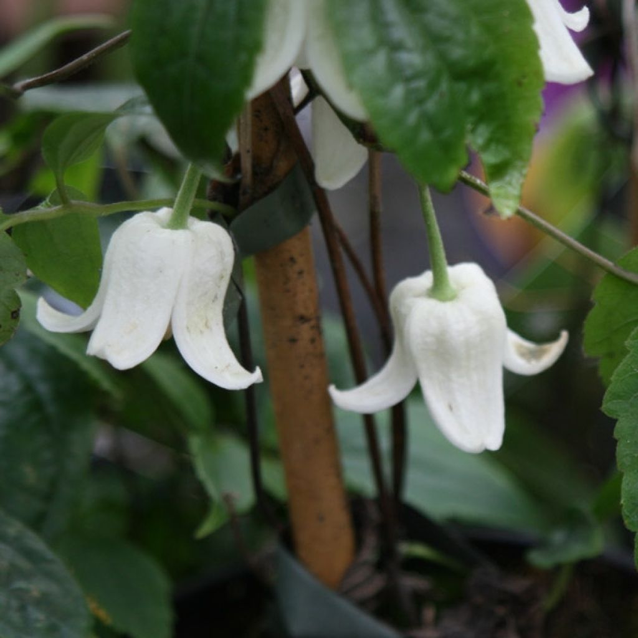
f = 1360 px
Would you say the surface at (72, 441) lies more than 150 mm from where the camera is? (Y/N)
Y
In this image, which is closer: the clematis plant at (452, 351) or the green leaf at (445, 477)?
The nearer one is the clematis plant.
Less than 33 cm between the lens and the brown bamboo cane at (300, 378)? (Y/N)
Y
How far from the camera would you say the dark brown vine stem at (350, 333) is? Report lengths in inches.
It's 9.3 in away.
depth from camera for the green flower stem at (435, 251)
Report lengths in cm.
Maybe 19.8 cm.
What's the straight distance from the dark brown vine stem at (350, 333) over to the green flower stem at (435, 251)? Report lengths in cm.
About 4.2 cm, straight-line.
